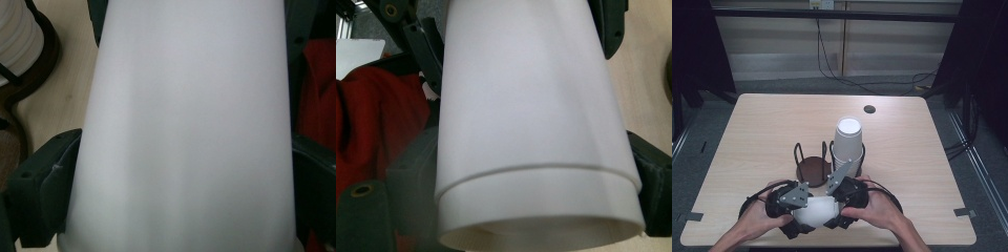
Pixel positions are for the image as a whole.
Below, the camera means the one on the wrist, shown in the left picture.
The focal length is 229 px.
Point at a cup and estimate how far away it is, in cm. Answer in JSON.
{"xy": [188, 130], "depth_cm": 5.4}
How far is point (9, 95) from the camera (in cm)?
18.0
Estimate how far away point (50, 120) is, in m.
0.184
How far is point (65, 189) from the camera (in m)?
0.070
